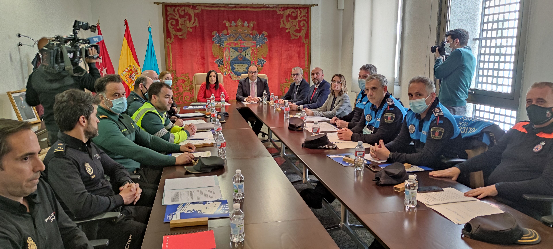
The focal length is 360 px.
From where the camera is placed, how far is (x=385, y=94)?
312 centimetres

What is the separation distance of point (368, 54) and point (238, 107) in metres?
2.83

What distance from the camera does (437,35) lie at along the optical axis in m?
4.61

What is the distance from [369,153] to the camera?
2.59 meters

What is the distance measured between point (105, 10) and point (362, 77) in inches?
215

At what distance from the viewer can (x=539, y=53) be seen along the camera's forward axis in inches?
125

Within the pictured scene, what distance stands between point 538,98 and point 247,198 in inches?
69.4

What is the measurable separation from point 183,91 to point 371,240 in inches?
225

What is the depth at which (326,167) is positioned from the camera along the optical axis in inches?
89.7

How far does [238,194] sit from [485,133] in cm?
181

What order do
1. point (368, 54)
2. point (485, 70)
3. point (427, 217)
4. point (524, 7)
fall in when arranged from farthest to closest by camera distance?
point (368, 54)
point (485, 70)
point (524, 7)
point (427, 217)

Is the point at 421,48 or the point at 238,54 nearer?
the point at 421,48

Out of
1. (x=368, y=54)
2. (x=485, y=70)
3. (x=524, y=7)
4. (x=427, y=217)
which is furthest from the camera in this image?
(x=368, y=54)

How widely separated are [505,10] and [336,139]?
2.36 meters

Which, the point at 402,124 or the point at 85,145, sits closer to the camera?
the point at 85,145

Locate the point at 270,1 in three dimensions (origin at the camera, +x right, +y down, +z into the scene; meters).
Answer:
(-0.13, -2.57, 7.46)

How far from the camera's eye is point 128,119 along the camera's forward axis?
8.71ft

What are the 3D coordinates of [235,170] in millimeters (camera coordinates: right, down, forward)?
(-236, 266, 2076)

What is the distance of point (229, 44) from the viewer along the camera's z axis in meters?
7.57

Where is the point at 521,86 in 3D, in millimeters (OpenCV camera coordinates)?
(2342, -365, 3416)

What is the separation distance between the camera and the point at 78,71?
130 inches

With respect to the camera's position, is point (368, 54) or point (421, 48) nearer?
point (421, 48)

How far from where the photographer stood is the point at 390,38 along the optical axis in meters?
5.73
